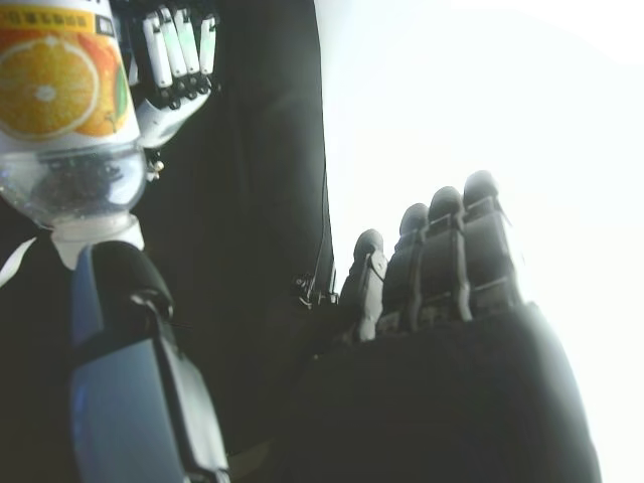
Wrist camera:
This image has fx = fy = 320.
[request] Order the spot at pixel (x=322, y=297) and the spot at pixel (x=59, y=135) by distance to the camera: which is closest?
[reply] the spot at pixel (x=59, y=135)
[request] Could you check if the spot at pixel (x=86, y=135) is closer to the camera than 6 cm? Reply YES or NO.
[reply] NO
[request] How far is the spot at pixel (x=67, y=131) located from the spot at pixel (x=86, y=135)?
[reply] around 0.6 cm
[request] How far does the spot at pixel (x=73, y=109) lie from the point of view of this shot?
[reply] around 11.6 cm
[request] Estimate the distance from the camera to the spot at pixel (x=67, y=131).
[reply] around 11.7 cm
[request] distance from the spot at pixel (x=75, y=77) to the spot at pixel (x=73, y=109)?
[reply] around 1.1 cm
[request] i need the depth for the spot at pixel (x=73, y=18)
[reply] around 10.9 cm
